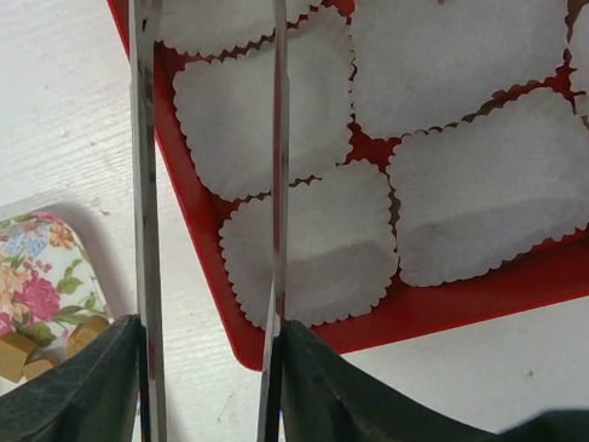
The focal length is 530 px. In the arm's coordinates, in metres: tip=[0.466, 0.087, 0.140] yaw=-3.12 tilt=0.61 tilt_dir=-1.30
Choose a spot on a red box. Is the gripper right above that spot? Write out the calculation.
Red box: pixel (573, 268)
Going straight down, the gripper lands at: (249, 234)
Gap right in the picture ≈ 0.139 m
Gap up in the picture ≈ -0.005 m
Picture right, in the arm's axes = (cos(yaw), sin(yaw)) = (cos(-3.12), sin(-3.12)) = (-1.000, -0.022)
Picture up, in the arm's axes = (-sin(yaw), cos(yaw)) = (0.022, -1.000)
Move = gap right · picture right + gap up · picture up = 0.139 · (-1.000, -0.022) + (-0.005) · (0.022, -1.000) = (-0.139, 0.002) m
Target = tip + move = (0.466, 0.087) + (-0.139, 0.002) = (0.327, 0.089) m
Length of the move = √((-0.139)² + 0.002²) = 0.139 m
Lined up (within 0.02 m)? 0.139 ≥ 0.02, so no
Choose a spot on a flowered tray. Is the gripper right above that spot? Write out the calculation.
Flowered tray: pixel (3, 280)
Going straight down, the gripper lands at: (249, 234)
Gap right in the picture ≈ -0.143 m
Gap up in the picture ≈ -0.037 m
Picture right, in the arm's axes = (cos(yaw), sin(yaw)) = (cos(-3.12), sin(-3.12)) = (-1.000, -0.022)
Picture up, in the arm's axes = (-sin(yaw), cos(yaw)) = (0.022, -1.000)
Move = gap right · picture right + gap up · picture up = -0.143 · (-1.000, -0.022) + (-0.037) · (0.022, -1.000) = (0.142, 0.040) m
Target = tip + move = (0.466, 0.087) + (0.142, 0.040) = (0.608, 0.127) m
Length of the move = √(0.142² + 0.040²) = 0.148 m
Lined up (within 0.02 m)? 0.148 ≥ 0.02, so no
